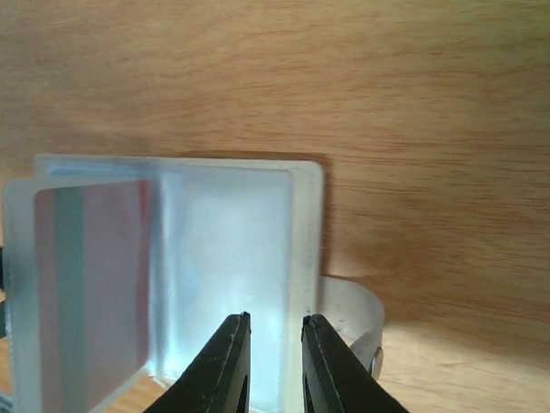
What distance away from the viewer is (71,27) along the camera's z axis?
0.171 metres

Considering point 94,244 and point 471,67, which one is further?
point 94,244

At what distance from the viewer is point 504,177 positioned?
0.101m

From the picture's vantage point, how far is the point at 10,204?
0.337 feet

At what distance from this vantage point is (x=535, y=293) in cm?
10.1

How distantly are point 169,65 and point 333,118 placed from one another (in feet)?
0.246

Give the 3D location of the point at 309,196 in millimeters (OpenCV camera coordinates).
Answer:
(12, -4, 126)

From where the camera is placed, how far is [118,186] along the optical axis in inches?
5.42

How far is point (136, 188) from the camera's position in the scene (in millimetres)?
146

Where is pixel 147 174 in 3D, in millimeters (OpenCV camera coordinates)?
(-56, -14, 155)

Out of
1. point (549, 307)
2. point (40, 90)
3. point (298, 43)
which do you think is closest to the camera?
point (549, 307)

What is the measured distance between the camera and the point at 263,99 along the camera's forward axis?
131mm

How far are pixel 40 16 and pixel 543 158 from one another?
0.226 metres

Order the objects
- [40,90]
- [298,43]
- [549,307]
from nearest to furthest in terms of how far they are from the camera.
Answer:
[549,307], [298,43], [40,90]

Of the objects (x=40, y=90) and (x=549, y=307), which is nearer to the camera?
(x=549, y=307)

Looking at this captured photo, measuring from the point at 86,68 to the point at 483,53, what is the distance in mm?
166

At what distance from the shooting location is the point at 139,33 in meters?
0.152

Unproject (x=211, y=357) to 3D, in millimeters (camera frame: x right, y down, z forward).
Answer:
(-12, 29, 69)

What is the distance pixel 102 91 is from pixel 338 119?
115 mm

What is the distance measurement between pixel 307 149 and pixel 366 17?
0.046m

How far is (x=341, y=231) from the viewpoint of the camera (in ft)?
0.405

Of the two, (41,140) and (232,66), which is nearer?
(232,66)

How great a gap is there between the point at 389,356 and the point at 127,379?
10.6 centimetres
